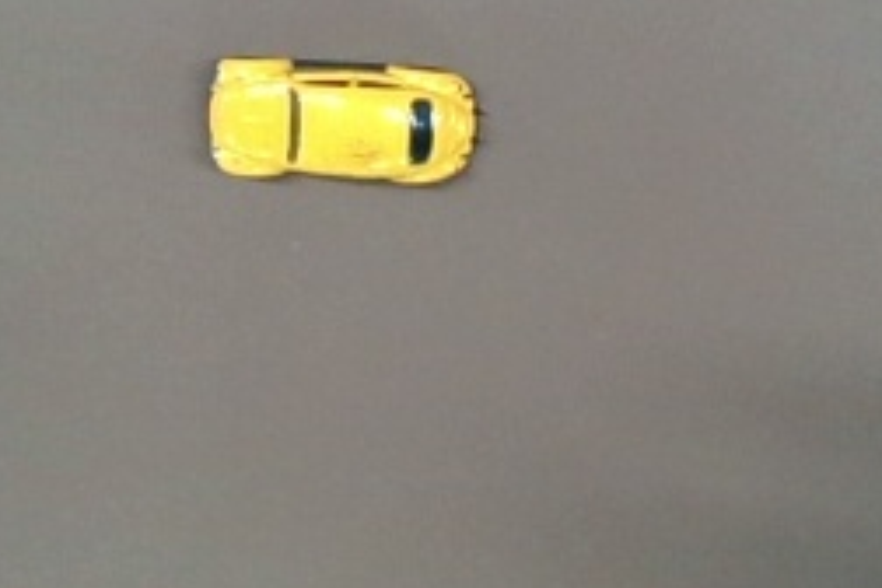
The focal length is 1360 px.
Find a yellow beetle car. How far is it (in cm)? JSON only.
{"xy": [400, 124], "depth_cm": 52.2}
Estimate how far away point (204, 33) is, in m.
0.556
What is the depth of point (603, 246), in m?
0.560
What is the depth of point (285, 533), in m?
0.590
